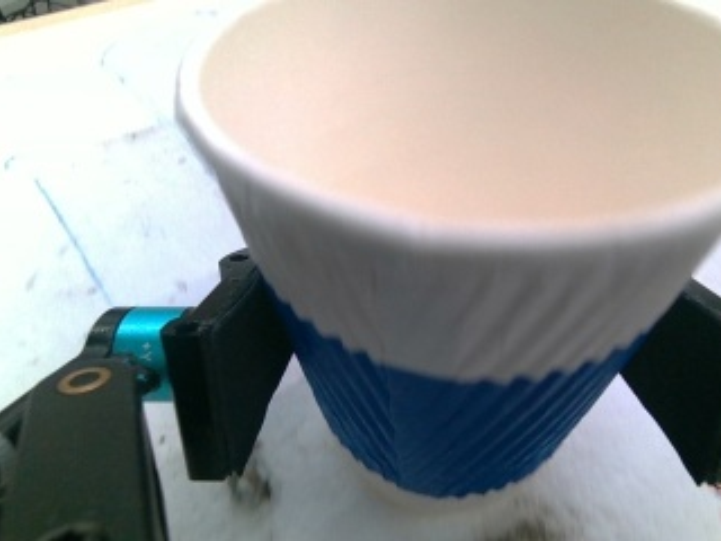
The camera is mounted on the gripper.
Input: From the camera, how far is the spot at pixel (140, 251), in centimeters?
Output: roughly 17.2 centimeters
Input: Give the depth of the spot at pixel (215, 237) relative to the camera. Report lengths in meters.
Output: roughly 0.175 meters
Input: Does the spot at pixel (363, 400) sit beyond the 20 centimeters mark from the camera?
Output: nope
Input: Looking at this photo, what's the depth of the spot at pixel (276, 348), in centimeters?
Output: roughly 9.2 centimeters
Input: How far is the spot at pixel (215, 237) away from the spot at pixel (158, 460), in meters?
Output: roughly 0.079 meters
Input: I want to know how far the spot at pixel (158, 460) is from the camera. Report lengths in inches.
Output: roughly 4.7 inches
